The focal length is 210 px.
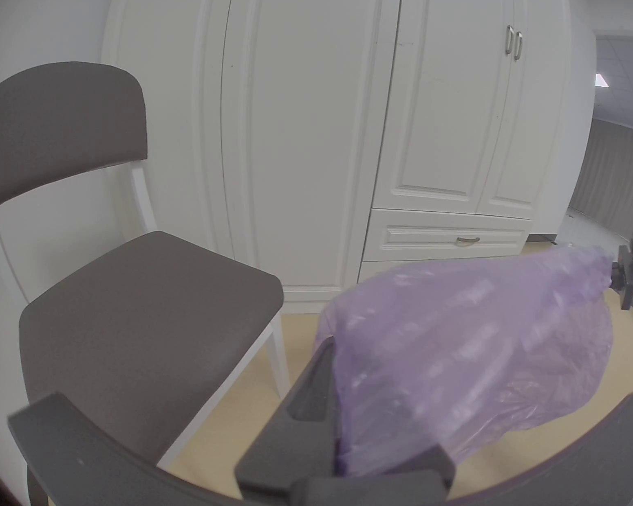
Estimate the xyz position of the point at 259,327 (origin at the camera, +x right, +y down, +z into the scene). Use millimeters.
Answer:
(-72, 94, 261)

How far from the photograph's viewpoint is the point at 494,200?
0.577m

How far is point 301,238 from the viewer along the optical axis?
0.618 metres

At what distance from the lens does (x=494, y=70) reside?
335 millimetres

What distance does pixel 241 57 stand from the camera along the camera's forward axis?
1.132ft

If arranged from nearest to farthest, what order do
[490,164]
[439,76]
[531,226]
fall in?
[439,76] → [490,164] → [531,226]

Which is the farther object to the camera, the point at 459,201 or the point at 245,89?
the point at 459,201

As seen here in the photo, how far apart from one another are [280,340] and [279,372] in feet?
0.357

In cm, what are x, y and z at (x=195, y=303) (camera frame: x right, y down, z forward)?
(-16.1, 6.8, 26.4)

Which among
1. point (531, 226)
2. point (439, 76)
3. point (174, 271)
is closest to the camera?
point (174, 271)

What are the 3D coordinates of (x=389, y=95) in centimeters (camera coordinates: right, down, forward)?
(16.9, -38.1, 40.4)

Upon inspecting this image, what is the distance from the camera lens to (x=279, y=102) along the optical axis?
16.20 inches

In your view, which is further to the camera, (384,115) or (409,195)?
(409,195)

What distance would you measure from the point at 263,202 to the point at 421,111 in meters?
0.481

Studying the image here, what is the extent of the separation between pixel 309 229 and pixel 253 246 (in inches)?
6.88

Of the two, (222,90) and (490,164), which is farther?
(490,164)

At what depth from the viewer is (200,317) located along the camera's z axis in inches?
9.65

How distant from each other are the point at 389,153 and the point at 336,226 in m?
0.252

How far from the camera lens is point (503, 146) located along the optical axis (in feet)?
1.533

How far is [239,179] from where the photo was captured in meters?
0.510

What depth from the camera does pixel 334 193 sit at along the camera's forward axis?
54.7 cm

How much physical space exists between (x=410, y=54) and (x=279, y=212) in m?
0.538

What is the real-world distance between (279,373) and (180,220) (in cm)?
48.8
